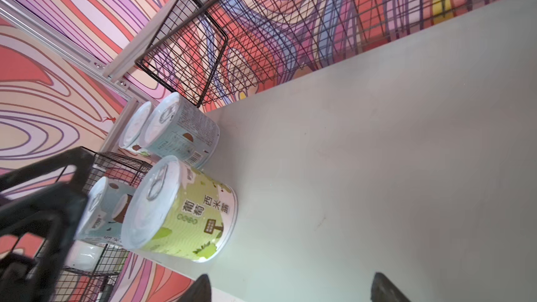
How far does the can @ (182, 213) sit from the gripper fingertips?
10.1 centimeters

